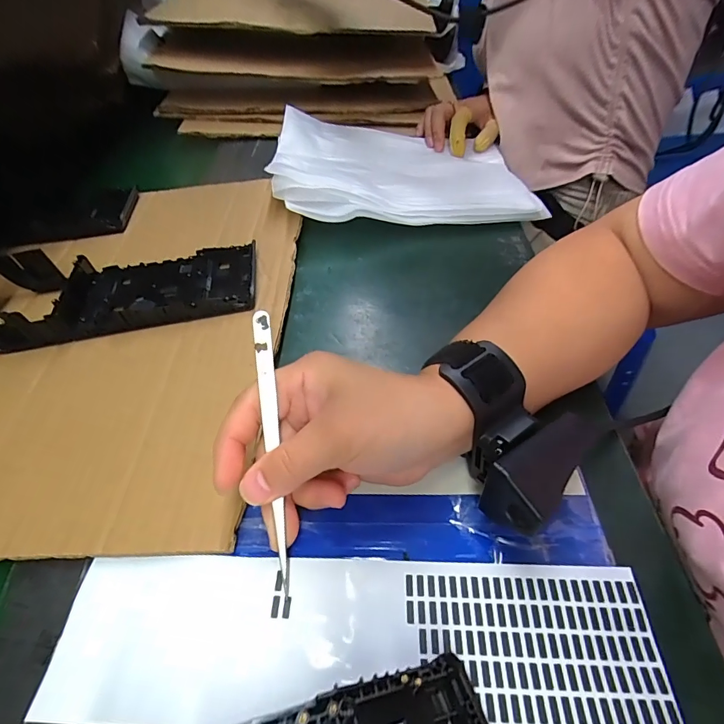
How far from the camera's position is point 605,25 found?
437 millimetres

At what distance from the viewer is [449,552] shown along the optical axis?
0.687ft

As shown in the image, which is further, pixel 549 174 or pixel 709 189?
pixel 549 174

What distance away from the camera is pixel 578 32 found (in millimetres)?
456

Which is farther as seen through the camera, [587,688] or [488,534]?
[488,534]

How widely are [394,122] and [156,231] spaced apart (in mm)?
355

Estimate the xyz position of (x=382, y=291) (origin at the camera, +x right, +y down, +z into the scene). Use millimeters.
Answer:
(17, -58, 345)

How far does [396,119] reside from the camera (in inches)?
22.61

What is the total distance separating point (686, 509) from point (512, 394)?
105 millimetres

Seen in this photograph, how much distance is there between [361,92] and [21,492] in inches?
22.90

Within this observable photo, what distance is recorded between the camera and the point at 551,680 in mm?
175

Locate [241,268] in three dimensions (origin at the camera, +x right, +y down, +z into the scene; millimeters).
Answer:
(-100, -78, 347)

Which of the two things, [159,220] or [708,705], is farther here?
[159,220]

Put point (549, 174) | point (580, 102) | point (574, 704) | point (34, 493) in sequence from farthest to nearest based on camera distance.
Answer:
point (549, 174) > point (580, 102) > point (34, 493) > point (574, 704)

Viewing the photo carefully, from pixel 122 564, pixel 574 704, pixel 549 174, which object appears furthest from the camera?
pixel 549 174

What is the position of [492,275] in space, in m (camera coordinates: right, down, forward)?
(0.114, -0.076, 0.365)

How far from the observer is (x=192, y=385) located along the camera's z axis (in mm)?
276

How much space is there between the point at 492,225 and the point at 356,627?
359 millimetres

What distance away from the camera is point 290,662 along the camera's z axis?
0.583 ft

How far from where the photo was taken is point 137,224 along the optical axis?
0.422 meters

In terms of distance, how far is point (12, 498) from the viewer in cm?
23.2

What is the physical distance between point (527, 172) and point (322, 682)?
0.581 m

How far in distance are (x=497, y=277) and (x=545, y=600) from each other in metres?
0.254
